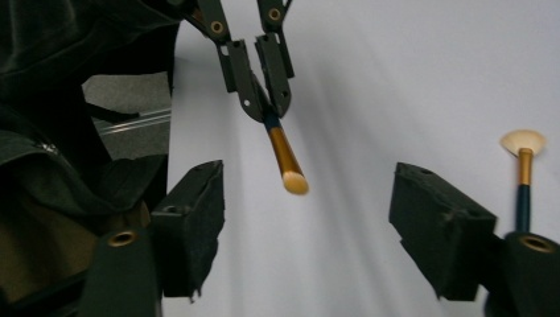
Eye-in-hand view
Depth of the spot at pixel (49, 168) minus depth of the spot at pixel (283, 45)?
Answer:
The spot at pixel (49, 168) sits deeper in the scene than the spot at pixel (283, 45), by 13.3 centimetres.
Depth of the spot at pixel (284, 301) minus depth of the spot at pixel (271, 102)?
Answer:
The spot at pixel (284, 301) sits deeper in the scene than the spot at pixel (271, 102), by 4.0 centimetres.
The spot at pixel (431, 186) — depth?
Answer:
The spot at pixel (431, 186) has a depth from the camera of 8.0 centimetres.
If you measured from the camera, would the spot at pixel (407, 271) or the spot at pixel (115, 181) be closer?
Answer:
Between the spot at pixel (407, 271) and the spot at pixel (115, 181), the one more in the foreground is the spot at pixel (407, 271).
